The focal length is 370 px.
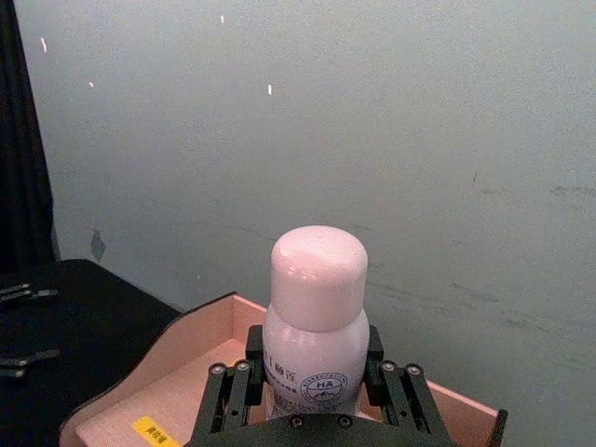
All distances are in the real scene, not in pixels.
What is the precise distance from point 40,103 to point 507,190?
0.947 meters

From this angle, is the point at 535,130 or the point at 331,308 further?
the point at 535,130

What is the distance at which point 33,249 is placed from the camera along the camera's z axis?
0.883m

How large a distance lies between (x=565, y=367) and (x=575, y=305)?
56mm

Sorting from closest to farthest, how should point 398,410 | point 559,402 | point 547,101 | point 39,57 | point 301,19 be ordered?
point 398,410 → point 547,101 → point 559,402 → point 301,19 → point 39,57

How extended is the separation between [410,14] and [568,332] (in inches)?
11.79

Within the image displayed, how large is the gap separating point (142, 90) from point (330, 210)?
15.04 inches

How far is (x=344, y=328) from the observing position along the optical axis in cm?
12.7

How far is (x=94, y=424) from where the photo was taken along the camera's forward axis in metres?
0.295

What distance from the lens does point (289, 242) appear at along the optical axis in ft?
0.411

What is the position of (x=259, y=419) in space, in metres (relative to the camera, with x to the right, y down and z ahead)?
(-0.030, 0.162, 0.301)

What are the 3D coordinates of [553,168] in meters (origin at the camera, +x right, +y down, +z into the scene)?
(0.198, -0.043, 0.280)

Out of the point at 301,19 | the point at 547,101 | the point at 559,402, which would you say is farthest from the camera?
the point at 301,19

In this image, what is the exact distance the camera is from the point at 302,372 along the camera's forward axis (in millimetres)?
127

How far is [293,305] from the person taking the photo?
12.2cm

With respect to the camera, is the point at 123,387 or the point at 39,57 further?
the point at 39,57

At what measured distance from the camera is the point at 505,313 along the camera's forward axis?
323mm

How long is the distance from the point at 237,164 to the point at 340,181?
157mm

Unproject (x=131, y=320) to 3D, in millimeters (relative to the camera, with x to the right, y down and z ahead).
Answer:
(-269, 160, 598)

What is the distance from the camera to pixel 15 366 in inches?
12.41

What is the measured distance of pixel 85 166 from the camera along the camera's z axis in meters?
0.753

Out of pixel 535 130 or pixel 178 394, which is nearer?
pixel 535 130

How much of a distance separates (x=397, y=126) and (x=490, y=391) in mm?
267
